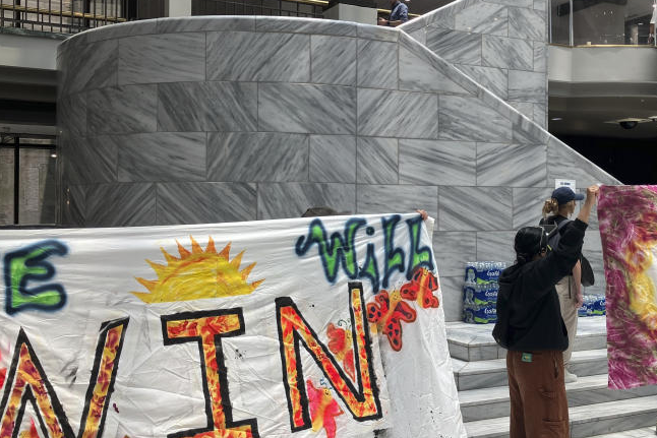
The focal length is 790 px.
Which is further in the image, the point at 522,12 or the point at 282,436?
the point at 522,12

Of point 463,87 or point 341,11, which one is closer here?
point 463,87

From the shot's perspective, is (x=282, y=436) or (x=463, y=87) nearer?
(x=282, y=436)

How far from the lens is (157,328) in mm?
3895

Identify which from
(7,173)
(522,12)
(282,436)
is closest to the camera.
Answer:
(282,436)

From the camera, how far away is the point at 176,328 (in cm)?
393

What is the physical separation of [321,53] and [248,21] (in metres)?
0.96

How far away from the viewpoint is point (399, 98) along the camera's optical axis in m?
10.1

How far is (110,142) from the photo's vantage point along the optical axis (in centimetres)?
1037

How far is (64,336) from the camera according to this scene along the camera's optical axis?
12.2ft

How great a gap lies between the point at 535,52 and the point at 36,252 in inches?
414

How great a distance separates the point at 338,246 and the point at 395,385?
0.84 m

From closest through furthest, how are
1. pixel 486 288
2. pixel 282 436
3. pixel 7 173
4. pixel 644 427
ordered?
pixel 282 436, pixel 644 427, pixel 486 288, pixel 7 173

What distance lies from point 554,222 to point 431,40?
22.0 feet

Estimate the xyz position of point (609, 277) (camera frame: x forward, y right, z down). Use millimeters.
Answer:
(5444, 1981, 414)

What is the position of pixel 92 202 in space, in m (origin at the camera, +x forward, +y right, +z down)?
(10.59, -3.06, -0.20)

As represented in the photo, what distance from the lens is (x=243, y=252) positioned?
13.7ft

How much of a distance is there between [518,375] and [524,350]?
203 mm

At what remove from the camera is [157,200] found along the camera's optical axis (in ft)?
32.8

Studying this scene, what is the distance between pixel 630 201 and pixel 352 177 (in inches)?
187

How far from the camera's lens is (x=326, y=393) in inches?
164

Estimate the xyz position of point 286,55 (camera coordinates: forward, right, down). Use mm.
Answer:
(9872, -508, -2002)

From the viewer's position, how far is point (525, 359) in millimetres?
4762
